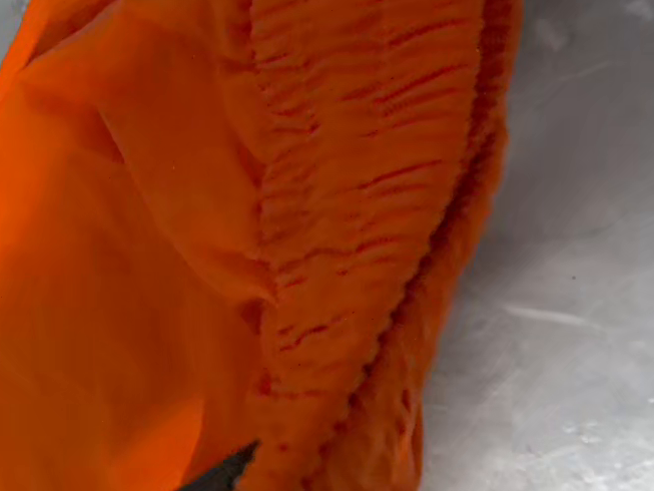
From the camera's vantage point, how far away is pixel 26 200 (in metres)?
0.208

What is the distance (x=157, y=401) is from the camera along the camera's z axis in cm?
19.7

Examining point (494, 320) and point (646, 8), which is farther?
point (494, 320)

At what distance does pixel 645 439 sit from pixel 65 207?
170 mm

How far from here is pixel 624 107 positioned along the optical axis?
163 millimetres

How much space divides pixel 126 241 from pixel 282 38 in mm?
82

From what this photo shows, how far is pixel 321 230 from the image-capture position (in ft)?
0.483

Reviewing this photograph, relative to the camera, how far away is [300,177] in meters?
0.155

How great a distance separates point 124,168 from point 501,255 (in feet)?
0.349

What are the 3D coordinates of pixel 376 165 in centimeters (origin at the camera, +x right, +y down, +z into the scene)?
(0.9, -1.5, 14.3)

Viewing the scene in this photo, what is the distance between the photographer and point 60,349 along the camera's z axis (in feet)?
0.697

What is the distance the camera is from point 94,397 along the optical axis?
208 millimetres

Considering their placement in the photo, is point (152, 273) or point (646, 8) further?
point (152, 273)

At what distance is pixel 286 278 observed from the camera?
0.149 metres

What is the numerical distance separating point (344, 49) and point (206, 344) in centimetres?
8.6

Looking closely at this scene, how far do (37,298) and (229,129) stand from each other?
9.6 cm

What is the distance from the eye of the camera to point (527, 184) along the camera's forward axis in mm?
178

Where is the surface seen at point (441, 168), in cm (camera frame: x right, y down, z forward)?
(2.1, -1.4, 13.8)

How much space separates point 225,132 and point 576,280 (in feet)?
0.304

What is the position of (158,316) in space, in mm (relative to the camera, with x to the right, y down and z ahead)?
(-51, 20, 196)
